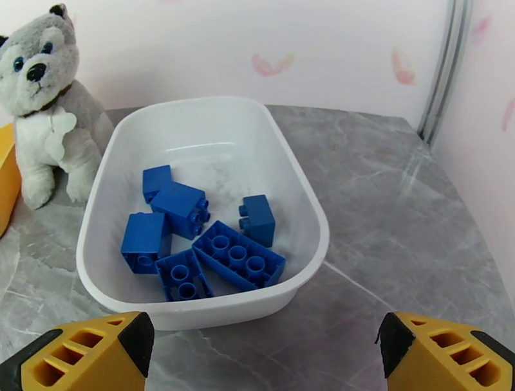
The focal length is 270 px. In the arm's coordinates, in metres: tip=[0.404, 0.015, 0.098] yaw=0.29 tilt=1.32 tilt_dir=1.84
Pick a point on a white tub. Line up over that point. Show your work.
White tub: at (212, 135)
Spot straight below the gripper: (259, 374)
Error right in the picture ≈ -0.059 m
Error up in the picture ≈ 0.254 m
Picture right, in the arm's axes = (cos(yaw), sin(yaw)) = (cos(0.29), sin(0.29)) = (0.958, 0.286)
Picture up, in the arm's axes = (-sin(yaw), cos(yaw)) = (-0.286, 0.958)
Move = error right × picture right + error up × picture up = -0.059 × (0.958, 0.286) + 0.254 × (-0.286, 0.958) = (-0.129, 0.226) m
Target = tip + move = (0.404, 0.015) + (-0.129, 0.226) = (0.275, 0.241) m
Length of the move = √((-0.129)² + 0.226²) = 0.260 m
Lined up before moving (within 0.02 m)? 0.260 ≥ 0.02, so no
